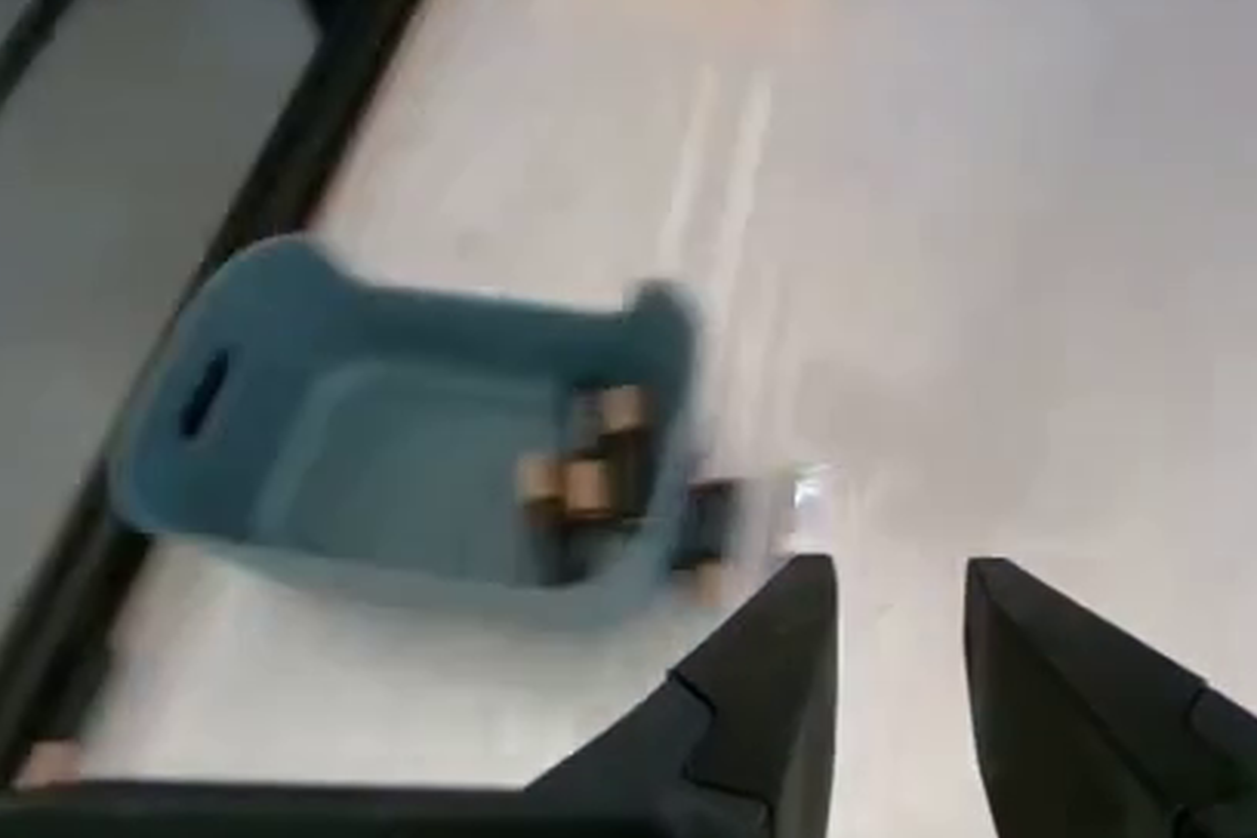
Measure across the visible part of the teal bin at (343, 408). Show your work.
Actual size ≈ 15.8 cm
Edge pixels: (139, 394), (689, 465)
Apparent size = √((689 − 139)² + (465 − 394)²) = 555 px
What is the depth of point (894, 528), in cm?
31.7
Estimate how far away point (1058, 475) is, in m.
0.326
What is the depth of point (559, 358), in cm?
33.2
